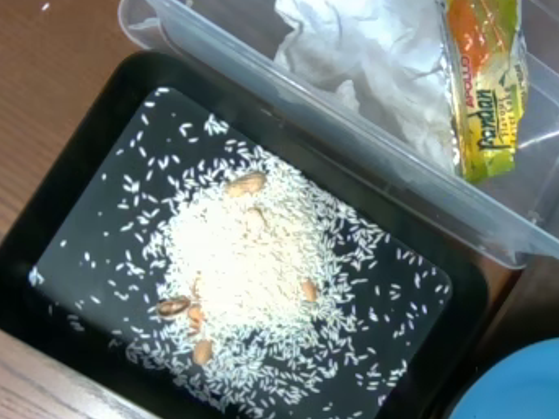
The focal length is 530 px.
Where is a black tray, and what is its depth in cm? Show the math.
Position in the image: (18, 307)
Endpoints: (52, 167), (435, 397)
Span in pixels = √((435 - 52)² + (397 - 167)²) = 447 px
Real span ≈ 29.8 cm
Distance from the camera = focal length · real span / span in pixels = 530 · 29.8 / 447 = 35.3 cm
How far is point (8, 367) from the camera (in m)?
0.339
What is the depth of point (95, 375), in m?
0.340
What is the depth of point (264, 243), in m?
0.359
